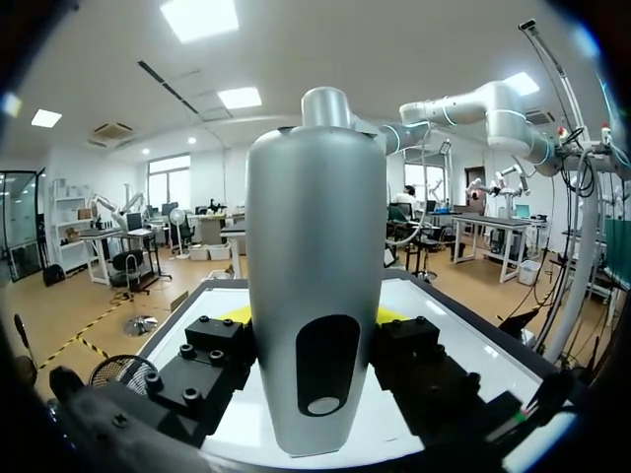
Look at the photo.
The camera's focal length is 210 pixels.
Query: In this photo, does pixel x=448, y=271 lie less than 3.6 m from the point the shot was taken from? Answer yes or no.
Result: Yes.
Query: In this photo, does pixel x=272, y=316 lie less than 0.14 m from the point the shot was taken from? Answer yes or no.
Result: Yes.
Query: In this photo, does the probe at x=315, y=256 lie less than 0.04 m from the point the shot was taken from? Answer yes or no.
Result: No.
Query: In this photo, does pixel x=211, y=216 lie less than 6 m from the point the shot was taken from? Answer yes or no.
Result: Yes.
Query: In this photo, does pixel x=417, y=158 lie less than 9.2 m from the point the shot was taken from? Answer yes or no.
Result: Yes.
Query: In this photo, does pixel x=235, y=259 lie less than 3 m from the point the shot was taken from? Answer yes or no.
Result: Yes.
